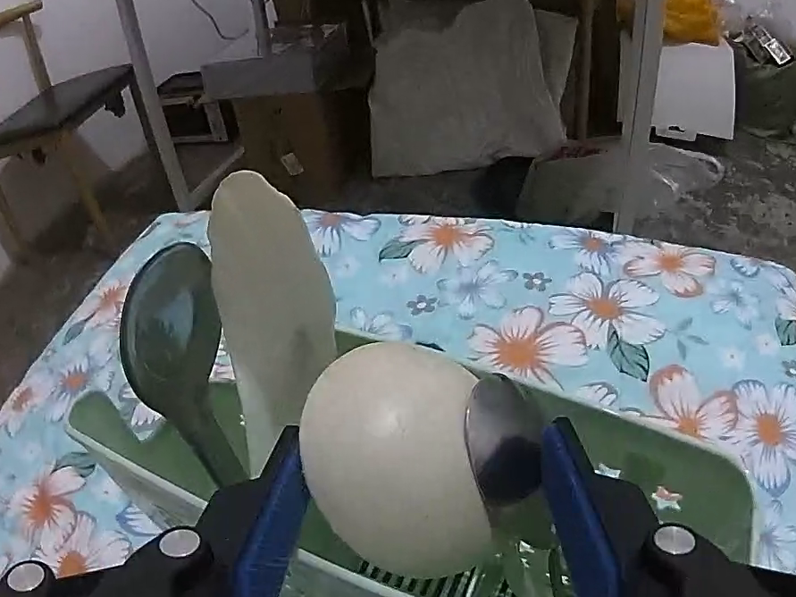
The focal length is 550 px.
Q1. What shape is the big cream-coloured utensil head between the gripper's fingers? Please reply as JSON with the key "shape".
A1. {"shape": "round"}

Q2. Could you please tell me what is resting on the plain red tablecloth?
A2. The tablecloth is actually light blue with a floral pattern, and a green container of utensils rests on it.

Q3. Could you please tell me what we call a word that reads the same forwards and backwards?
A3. It is called a palindrome.

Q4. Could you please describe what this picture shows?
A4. A gripper with dark blue fingers is reaching towards kitchen utensils standing in a plastic container on a table, with a chair and assorted stored items in the background.

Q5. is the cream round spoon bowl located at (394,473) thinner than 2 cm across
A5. No

